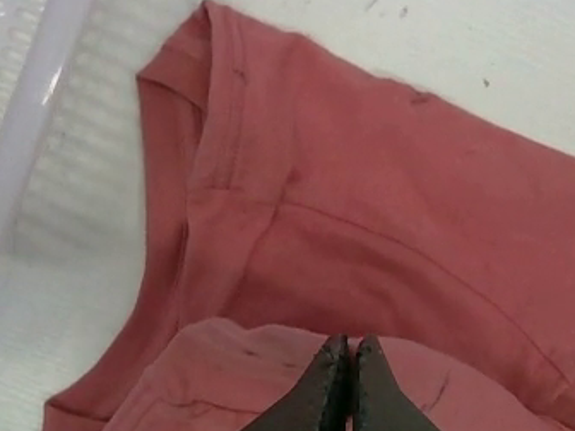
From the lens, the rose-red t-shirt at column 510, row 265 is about 33 centimetres away.
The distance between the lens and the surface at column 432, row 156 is 33 centimetres.
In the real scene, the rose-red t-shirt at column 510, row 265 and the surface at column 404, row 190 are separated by 7 centimetres, point to point.
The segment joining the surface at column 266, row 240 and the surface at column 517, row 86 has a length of 15 centimetres.
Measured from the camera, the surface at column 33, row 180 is 33 centimetres away.
